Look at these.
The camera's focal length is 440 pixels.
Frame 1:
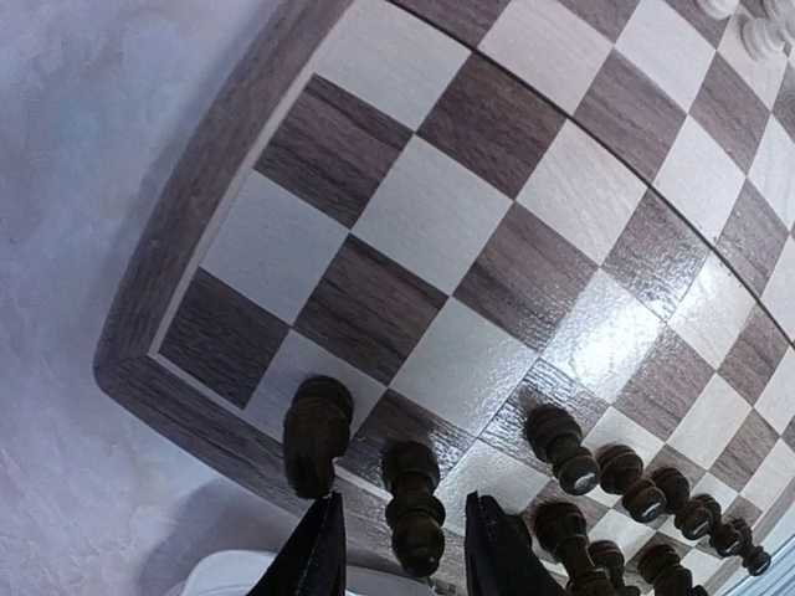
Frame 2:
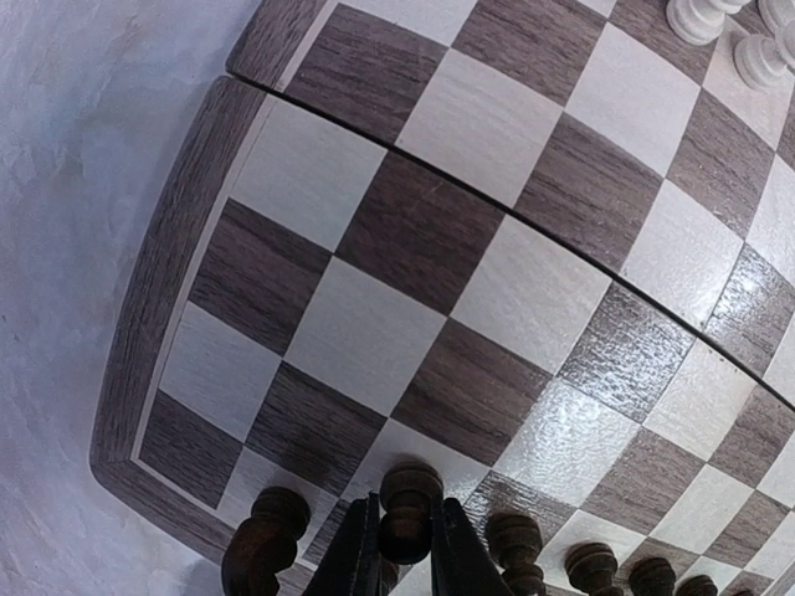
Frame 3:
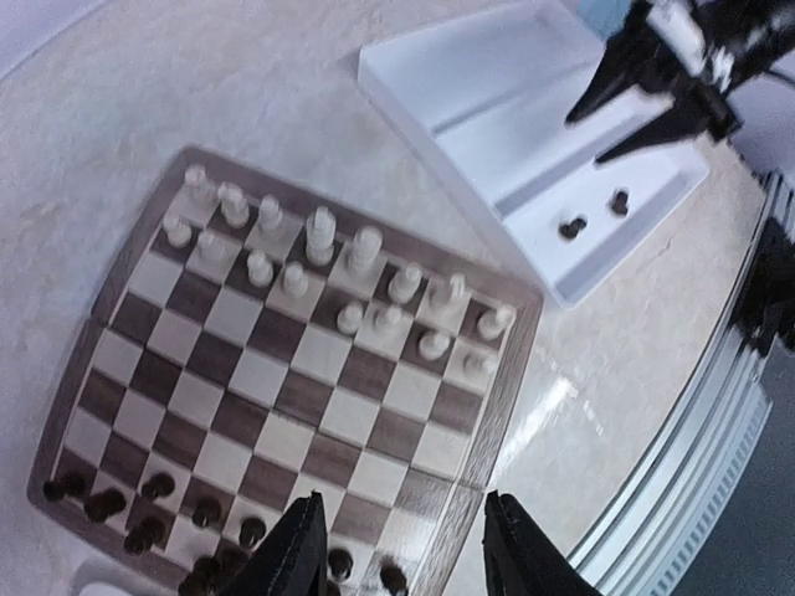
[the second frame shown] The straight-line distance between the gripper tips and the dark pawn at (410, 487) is 0.4 inches.
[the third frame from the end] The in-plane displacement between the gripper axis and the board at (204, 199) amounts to 2.1 inches to the left and 2.5 inches up.
